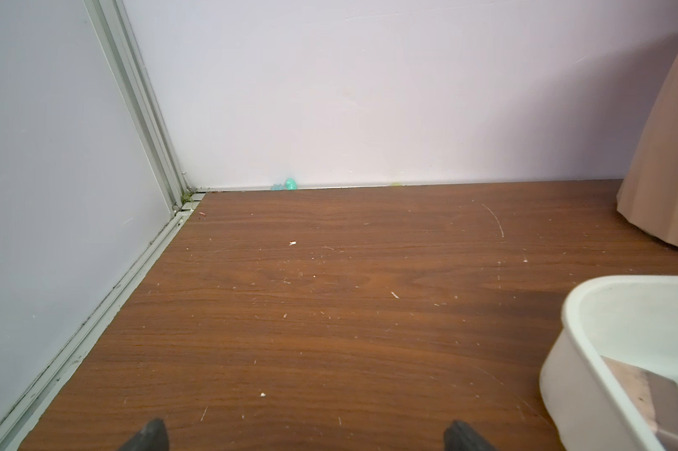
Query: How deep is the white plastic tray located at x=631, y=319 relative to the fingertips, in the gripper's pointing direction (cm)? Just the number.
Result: 9
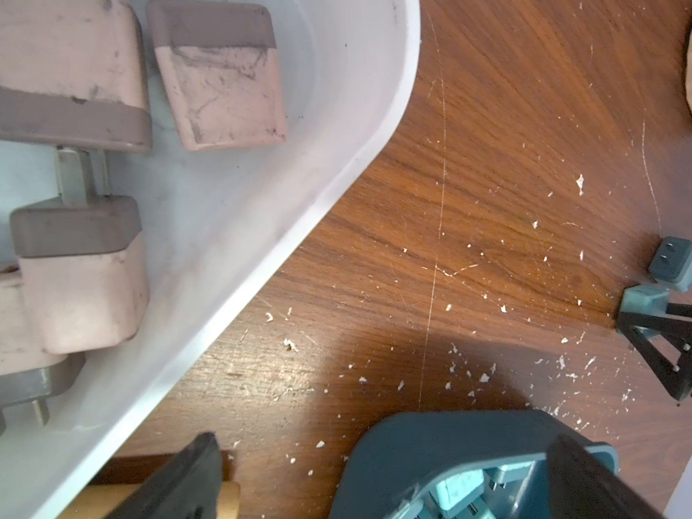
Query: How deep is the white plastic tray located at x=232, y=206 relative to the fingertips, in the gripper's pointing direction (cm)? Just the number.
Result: 8
